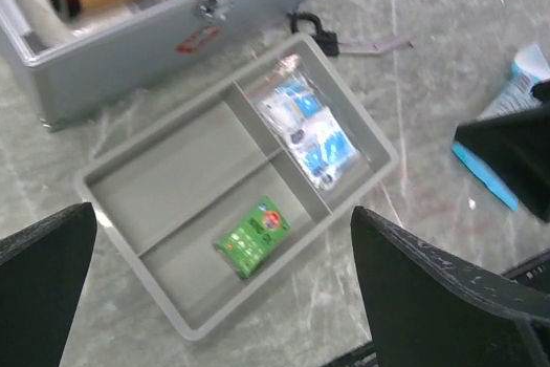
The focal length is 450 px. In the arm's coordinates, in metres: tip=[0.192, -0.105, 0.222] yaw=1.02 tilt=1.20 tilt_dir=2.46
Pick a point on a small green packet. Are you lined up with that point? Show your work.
Small green packet: at (248, 243)
Going straight down, the gripper lands at: (144, 262)
Error right in the picture ≈ 0.075 m
Error up in the picture ≈ 0.015 m
Picture right, in the arm's axes = (cos(yaw), sin(yaw)) = (cos(1.02), sin(1.02)) = (0.523, 0.852)
Picture up, in the arm's axes = (-sin(yaw), cos(yaw)) = (-0.852, 0.523)
Move = error right × picture right + error up × picture up = 0.075 × (0.523, 0.852) + 0.015 × (-0.852, 0.523) = (0.026, 0.072) m
Target = tip + move = (0.192, -0.105) + (0.026, 0.072) = (0.218, -0.033) m
Length of the move = √(0.026² + 0.072²) = 0.077 m
Lined up (within 0.02 m)? 0.077 ≥ 0.02, so no
